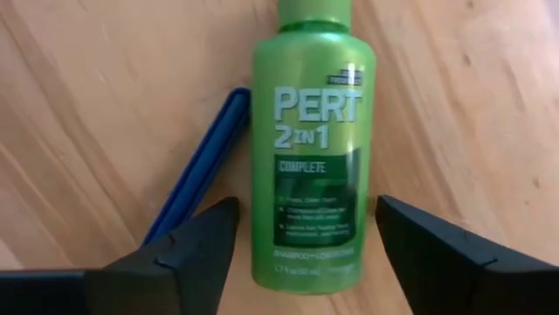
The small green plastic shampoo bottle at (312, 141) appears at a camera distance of 7.7 cm.
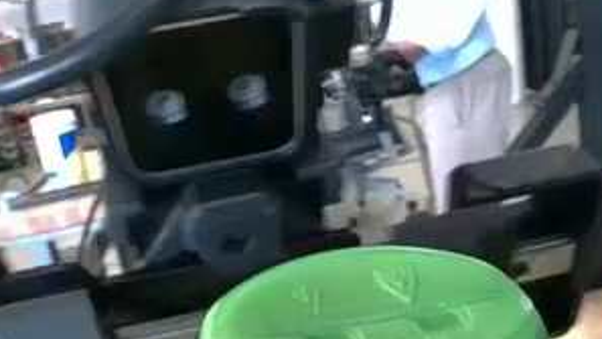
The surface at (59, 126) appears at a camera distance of 181.8 cm.
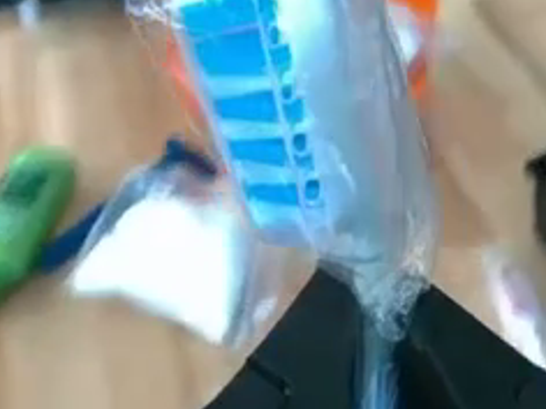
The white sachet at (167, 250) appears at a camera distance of 37.9 cm.
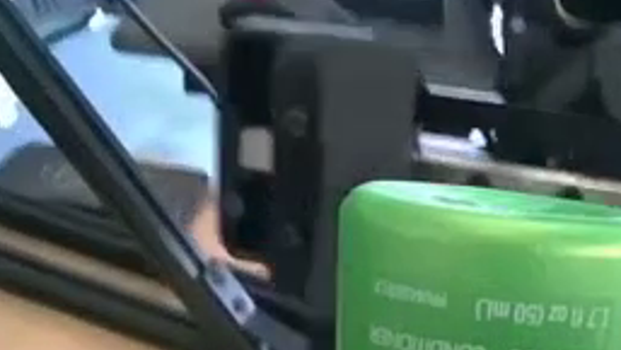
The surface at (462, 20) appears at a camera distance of 76.2 cm.
